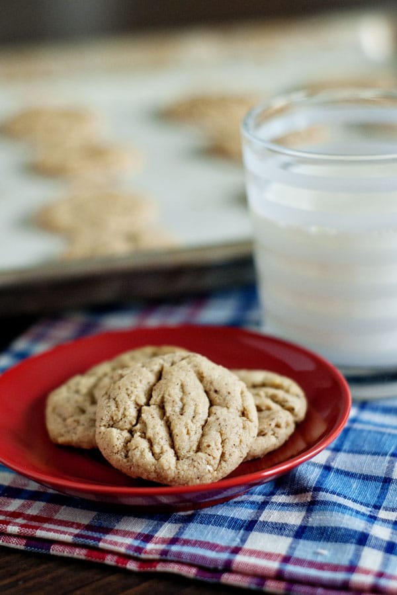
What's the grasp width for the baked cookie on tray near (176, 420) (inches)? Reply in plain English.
The baked cookie on tray near (176, 420) is roughly 2.5 in across.
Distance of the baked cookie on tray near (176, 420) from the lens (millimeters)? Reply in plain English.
The camera is separated from the baked cookie on tray near (176, 420) by 480 mm.
